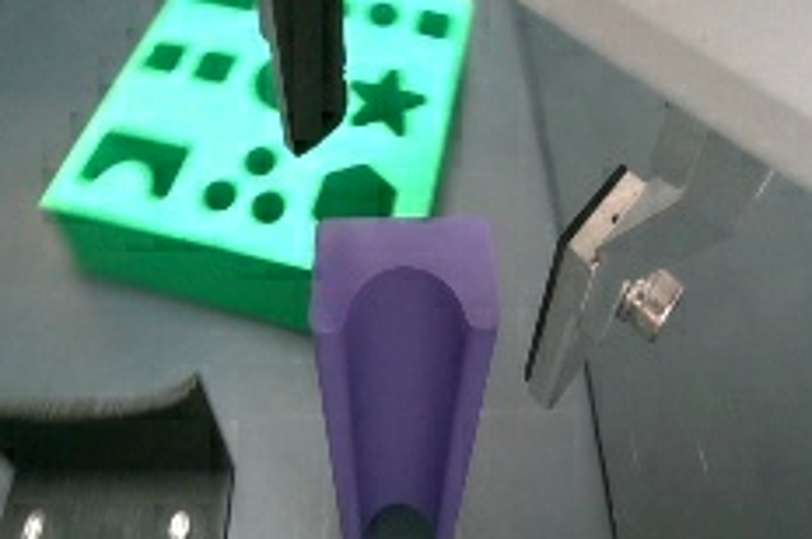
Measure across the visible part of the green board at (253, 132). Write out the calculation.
Real span ≈ 23.1 cm
Endpoints: (105, 95), (438, 178)
Span in the image = √((438 − 105)² + (178 − 95)²) = 343 px
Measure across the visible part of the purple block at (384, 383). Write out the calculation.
Real span ≈ 5.4 cm
Endpoints: (325, 385), (486, 380)
Span in the image = √((486 − 325)² + (385 − 380)²) = 161 px
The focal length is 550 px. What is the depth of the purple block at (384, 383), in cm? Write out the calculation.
Depth = focal length × real span / span in the image = 550 × 5.4 / 161 = 18.4 cm
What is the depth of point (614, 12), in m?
0.073
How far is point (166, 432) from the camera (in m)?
0.267
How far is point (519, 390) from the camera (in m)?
0.331
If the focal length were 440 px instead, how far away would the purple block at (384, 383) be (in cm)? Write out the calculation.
Depth = focal length × real span / span in the image = 440 × 5.4 / 161 = 14.8 cm
